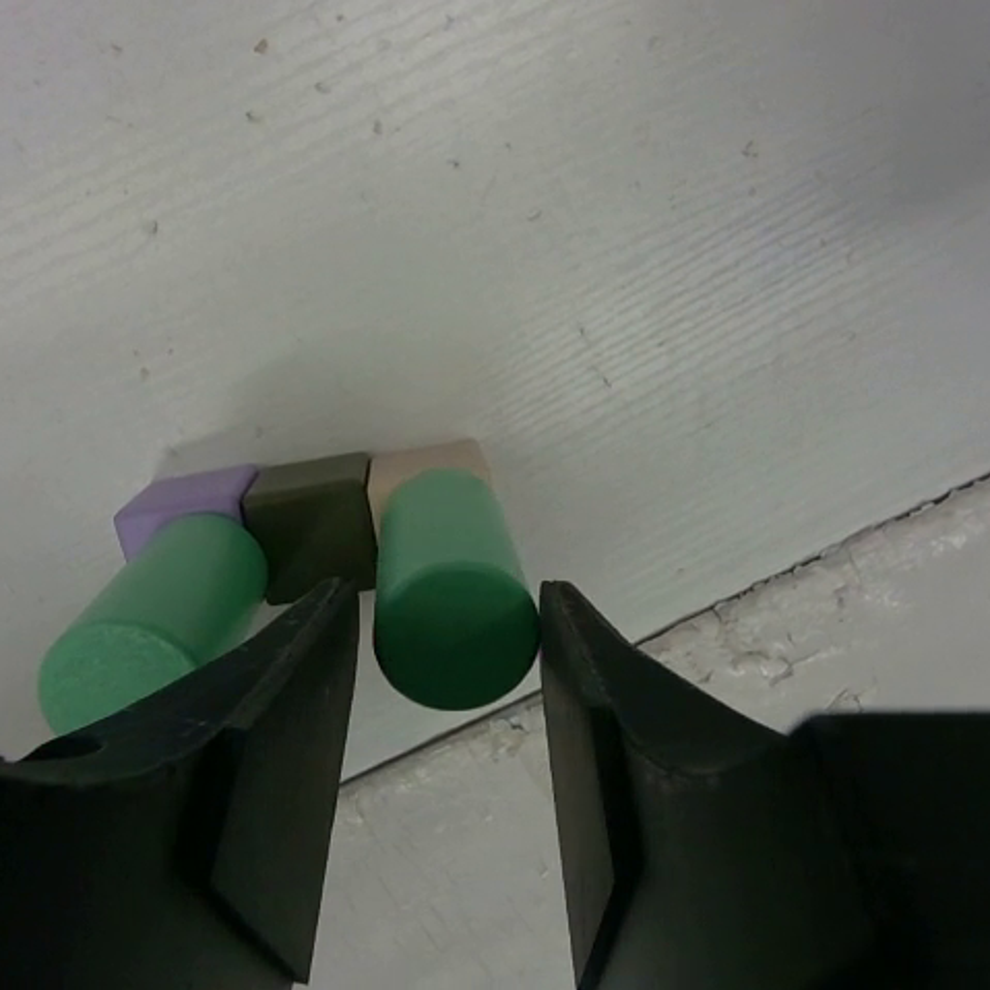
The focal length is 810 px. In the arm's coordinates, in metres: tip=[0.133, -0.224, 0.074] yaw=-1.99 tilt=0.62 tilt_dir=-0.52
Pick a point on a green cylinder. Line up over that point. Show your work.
Green cylinder: at (455, 608)
Spot straight below the gripper: (440, 635)
Error right in the picture ≈ 0.003 m
Error up in the picture ≈ 0.009 m
Picture right, in the arm's axes = (cos(yaw), sin(yaw)) = (cos(-1.99), sin(-1.99)) = (-0.407, -0.913)
Picture up, in the arm's axes = (-sin(yaw), cos(yaw)) = (0.913, -0.407)
Move = error right · picture right + error up · picture up = 0.003 · (-0.407, -0.913) + 0.009 · (0.913, -0.407) = (0.007, -0.006) m
Target = tip + move = (0.133, -0.224) + (0.007, -0.006) = (0.140, -0.230) m
Distance to move = √(0.007² + (-0.006)²) = 0.009 m
Lined up to begin with (within 0.02 m)? 0.009 < 0.02, so yes
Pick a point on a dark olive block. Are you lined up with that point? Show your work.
Dark olive block: at (308, 507)
Spot straight below the gripper: (440, 635)
Error right in the picture ≈ -0.029 m
Error up in the picture ≈ 0.013 m
Picture right, in the arm's axes = (cos(yaw), sin(yaw)) = (cos(-1.99), sin(-1.99)) = (-0.407, -0.913)
Picture up, in the arm's axes = (-sin(yaw), cos(yaw)) = (0.913, -0.407)
Move = error right · picture right + error up · picture up = -0.029 · (-0.407, -0.913) + 0.013 · (0.913, -0.407) = (0.024, 0.021) m
Target = tip + move = (0.133, -0.224) + (0.024, 0.021) = (0.157, -0.203) m
Distance to move = √(0.024² + 0.021²) = 0.032 m
Lined up (within 0.02 m)? 0.032 ≥ 0.02, so no
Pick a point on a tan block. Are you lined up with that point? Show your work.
Tan block: at (391, 470)
Spot straight below the gripper: (440, 635)
Error right in the picture ≈ -0.010 m
Error up in the picture ≈ 0.021 m
Picture right, in the arm's axes = (cos(yaw), sin(yaw)) = (cos(-1.99), sin(-1.99)) = (-0.407, -0.913)
Picture up, in the arm's axes = (-sin(yaw), cos(yaw)) = (0.913, -0.407)
Move = error right · picture right + error up · picture up = -0.010 · (-0.407, -0.913) + 0.021 · (0.913, -0.407) = (0.023, 0.001) m
Target = tip + move = (0.133, -0.224) + (0.023, 0.001) = (0.156, -0.223) m
Distance to move = √(0.023² + 0.001²) = 0.023 m
Lined up (within 0.02 m)? 0.023 ≥ 0.02, so no
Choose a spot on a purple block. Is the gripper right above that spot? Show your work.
Purple block: at (215, 490)
Spot straight below the gripper: (440, 635)
Error right in the picture ≈ -0.052 m
Error up in the picture ≈ 0.018 m
Picture right, in the arm's axes = (cos(yaw), sin(yaw)) = (cos(-1.99), sin(-1.99)) = (-0.407, -0.913)
Picture up, in the arm's axes = (-sin(yaw), cos(yaw)) = (0.913, -0.407)
Move = error right · picture right + error up · picture up = -0.052 · (-0.407, -0.913) + 0.018 · (0.913, -0.407) = (0.038, 0.040) m
Target = tip + move = (0.133, -0.224) + (0.038, 0.040) = (0.171, -0.184) m
Distance to move = √(0.038² + 0.040²) = 0.055 m
Lined up (within 0.02 m)? 0.055 ≥ 0.02, so no
